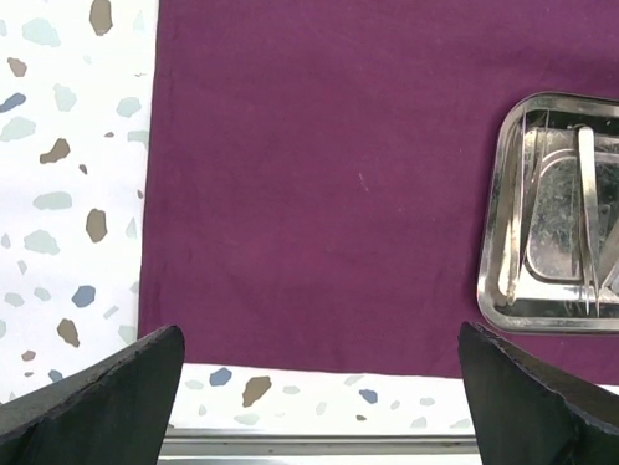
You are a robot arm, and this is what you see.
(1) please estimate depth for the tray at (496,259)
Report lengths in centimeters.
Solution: 32.4 centimeters
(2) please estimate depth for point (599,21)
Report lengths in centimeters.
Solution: 30.6 centimeters
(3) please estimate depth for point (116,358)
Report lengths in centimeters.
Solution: 11.6 centimeters
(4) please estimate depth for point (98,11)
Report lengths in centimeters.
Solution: 28.3 centimeters
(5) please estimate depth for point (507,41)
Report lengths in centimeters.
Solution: 30.4 centimeters
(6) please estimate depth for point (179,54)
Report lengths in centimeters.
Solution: 29.0 centimeters
